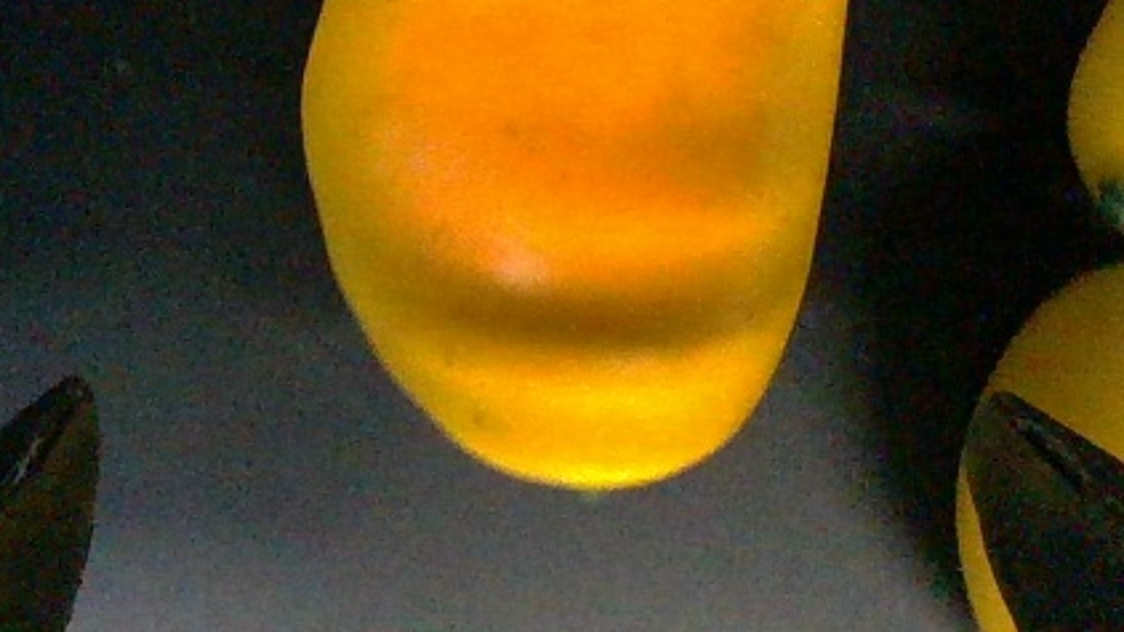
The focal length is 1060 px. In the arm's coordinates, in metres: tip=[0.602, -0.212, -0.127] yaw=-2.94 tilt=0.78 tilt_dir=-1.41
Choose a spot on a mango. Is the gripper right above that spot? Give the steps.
Mango: at (579, 14)
Where the gripper would land: (514, 428)
Error right in the image ≈ 0.005 m
Error up in the image ≈ 0.042 m
Image right, in the arm's axes = (cos(yaw), sin(yaw)) = (cos(-2.94), sin(-2.94)) = (-0.980, -0.200)
Image up, in the arm's axes = (-sin(yaw), cos(yaw)) = (0.200, -0.980)
Move = error right × image right + error up × image up = 0.005 × (-0.980, -0.200) + 0.042 × (0.200, -0.980) = (0.004, -0.042) m
Goal = tip + move = (0.602, -0.212) + (0.004, -0.042) = (0.606, -0.254) m
Distance to move = √(0.004² + (-0.042)²) = 0.042 m
Lined up (within 0.02 m)? 0.042 ≥ 0.02, so no
